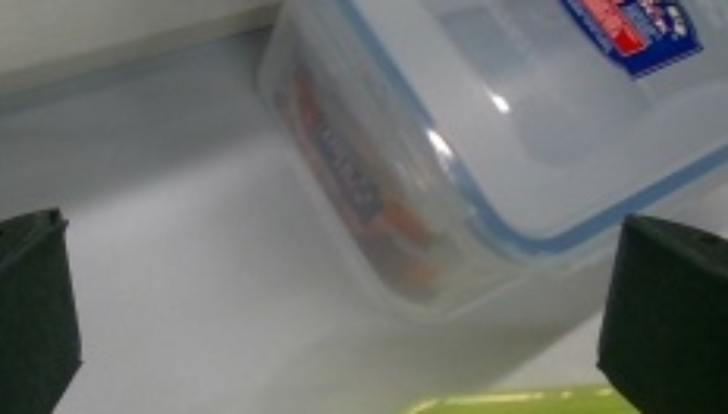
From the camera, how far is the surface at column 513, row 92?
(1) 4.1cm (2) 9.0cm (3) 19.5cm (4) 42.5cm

3

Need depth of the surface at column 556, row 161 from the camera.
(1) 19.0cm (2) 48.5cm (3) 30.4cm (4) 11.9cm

1

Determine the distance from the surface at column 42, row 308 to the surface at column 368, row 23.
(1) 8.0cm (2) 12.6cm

2

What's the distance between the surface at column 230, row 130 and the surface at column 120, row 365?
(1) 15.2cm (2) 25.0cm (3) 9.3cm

3

